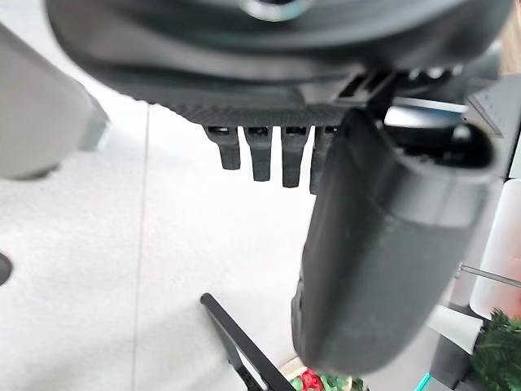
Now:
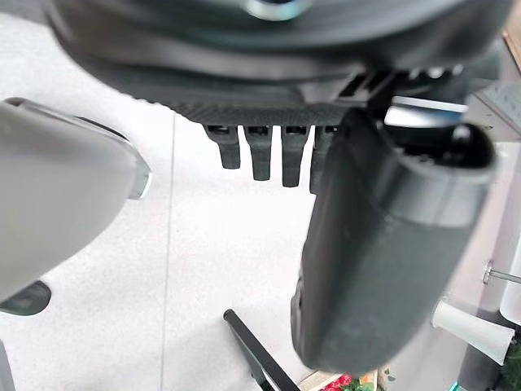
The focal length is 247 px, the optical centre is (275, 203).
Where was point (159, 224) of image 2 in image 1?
[133, 200]
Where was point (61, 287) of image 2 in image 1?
[24, 262]
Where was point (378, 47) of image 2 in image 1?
on the gripper
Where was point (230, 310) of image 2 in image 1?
[208, 294]
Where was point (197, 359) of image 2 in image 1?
[172, 343]
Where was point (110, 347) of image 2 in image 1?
[77, 328]
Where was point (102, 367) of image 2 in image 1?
[68, 349]
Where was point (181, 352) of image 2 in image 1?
[154, 335]
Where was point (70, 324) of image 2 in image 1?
[33, 302]
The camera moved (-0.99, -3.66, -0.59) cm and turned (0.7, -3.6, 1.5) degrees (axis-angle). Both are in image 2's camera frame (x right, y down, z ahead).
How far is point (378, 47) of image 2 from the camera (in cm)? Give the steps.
Same point in image 1: it moves with the camera, so can't triangulate
Depth ≈ 4.5 cm
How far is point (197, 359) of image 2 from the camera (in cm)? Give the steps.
Same point in image 1: (172, 343)
Lens distortion: small
Without the rotation = (172, 343) rotated by (-0.7, 3.6, -1.5) degrees = (193, 346)
Shift in y = 346 − 359 = -13 px
Pixels from centre = 346 − 203 = 143 px
Depth = (focal length × move down − pixels from centre × move ahead) ÷ shift = (247 × (-3.66) − 143 × (-0.59)) ÷ (-13) = (-904.02 − (-84.37)) ÷ (-13) = -819.65 ÷ (-13) = 63.0 cm
